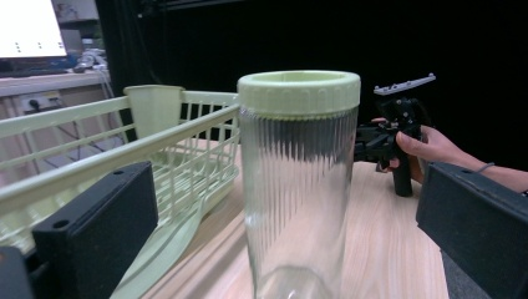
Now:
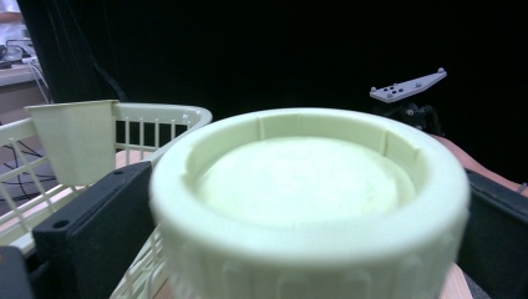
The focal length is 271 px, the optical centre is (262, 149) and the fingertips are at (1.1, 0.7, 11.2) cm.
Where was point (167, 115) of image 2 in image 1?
[220, 99]
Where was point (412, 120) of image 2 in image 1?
[401, 108]
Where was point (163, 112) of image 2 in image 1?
[217, 97]
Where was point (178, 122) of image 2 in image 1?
[228, 104]
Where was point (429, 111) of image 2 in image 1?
[414, 102]
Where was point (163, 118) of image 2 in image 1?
[217, 101]
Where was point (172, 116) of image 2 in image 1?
[224, 99]
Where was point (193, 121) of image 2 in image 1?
[238, 103]
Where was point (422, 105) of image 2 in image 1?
[410, 97]
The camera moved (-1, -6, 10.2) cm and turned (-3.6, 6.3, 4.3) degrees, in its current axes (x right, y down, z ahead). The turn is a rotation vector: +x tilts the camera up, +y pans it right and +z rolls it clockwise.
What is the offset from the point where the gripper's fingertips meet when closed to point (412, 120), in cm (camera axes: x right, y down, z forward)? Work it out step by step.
Match in image 1: (401, 108)
Lens distortion: small
Corrected for the turn = (401, 108) rotated by (3.6, -6.3, -4.3) degrees = (363, 84)
Disparity in x = 363 − 412 = -49 px
Pixels from centre = 363 − 262 = 101 px
Depth = (focal length × move right − pixels from centre × move ahead) / disparity = (271 × (-1) − 101 × 10.2) / (-49) = (-271 − 1030.2) / (-49) = -1301.2 / (-49) = 26.6 cm
Right of the camera = (x − centre x) × depth / focal length = (412 − 262) × 26.6 / 271 = 14.7 cm
Down from the camera = (y − centre y) × depth / focal length = (120 − 149) × 26.6 / 271 = -2.8 cm
Offset = (right, down, depth) − fingertips = (14.7, -2.8, 26.6) − (1.1, 0.7, 11.2) = (13.6, -3.5, 15.4) cm
Between the fingers? no
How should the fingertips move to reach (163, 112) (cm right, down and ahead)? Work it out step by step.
Match in image 1: (217, 97)
Lens distortion: small
Corrected for the turn = (217, 97) rotated by (3.6, -6.3, -4.3) degrees = (180, 82)
Disparity in y = 82 − 112 = -30 px
Pixels from centre = 82 − 149 = -67 px
Depth = (focal length × move down − pixels from centre × move ahead) / disparity = (271 × (-6) − (-67) × 10.2) / (-30) = (-1626 − (-683.4)) / (-30) = -942.6 / (-30) = 31.4 cm
Right of the camera = (x − centre x) × depth / focal length = (163 − 262) × 31.4 / 271 = -11.5 cm
Down from the camera = (y − centre y) × depth / focal length = (112 − 149) × 31.4 / 271 = -4.3 cm
Offset = (right, down, depth) − fingertips = (-11.5, -4.3, 31.4) − (1.1, 0.7, 11.2) = (-12.6, -5.0, 20.2) cm
Between the fingers? no
